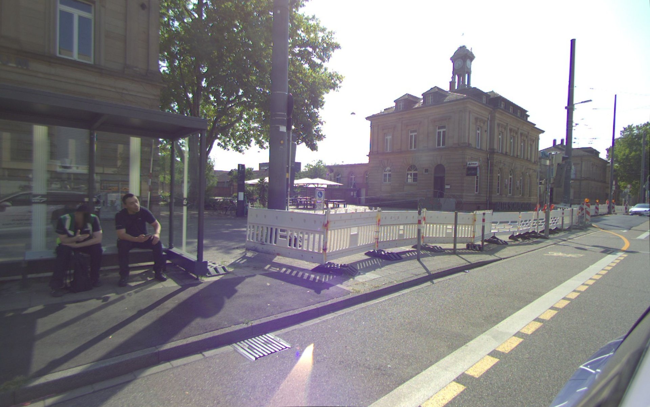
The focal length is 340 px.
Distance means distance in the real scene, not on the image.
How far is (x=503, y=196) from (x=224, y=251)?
36.0m

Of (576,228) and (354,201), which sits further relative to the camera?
(354,201)

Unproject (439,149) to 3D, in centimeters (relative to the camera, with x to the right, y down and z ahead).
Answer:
(1191, -483, 3371)

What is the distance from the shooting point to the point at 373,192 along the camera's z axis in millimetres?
40217

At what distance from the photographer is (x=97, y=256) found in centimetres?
485

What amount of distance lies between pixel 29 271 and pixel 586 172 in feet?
262

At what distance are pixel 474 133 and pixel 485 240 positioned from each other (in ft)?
79.5

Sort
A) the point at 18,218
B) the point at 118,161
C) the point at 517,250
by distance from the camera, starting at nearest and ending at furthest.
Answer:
the point at 517,250 → the point at 18,218 → the point at 118,161

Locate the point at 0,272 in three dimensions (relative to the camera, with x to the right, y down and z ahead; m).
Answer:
(-4.60, 1.01, 4.83)

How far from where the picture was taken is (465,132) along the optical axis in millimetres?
31821

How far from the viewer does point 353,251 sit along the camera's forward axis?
731cm

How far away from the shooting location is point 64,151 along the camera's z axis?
11.9m

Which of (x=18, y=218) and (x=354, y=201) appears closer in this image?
(x=18, y=218)

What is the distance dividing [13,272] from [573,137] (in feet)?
106

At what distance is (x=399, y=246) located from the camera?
9.30 metres

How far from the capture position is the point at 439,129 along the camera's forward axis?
34.1m

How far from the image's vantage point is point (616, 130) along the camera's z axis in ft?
127

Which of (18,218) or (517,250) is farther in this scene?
(18,218)

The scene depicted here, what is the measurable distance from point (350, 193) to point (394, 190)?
7.55 m

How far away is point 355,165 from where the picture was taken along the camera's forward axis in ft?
163

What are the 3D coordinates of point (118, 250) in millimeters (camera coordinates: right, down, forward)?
(-3079, 742, 5121)

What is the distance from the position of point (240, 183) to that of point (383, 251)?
1172 centimetres

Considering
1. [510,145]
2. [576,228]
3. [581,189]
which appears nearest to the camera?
[576,228]
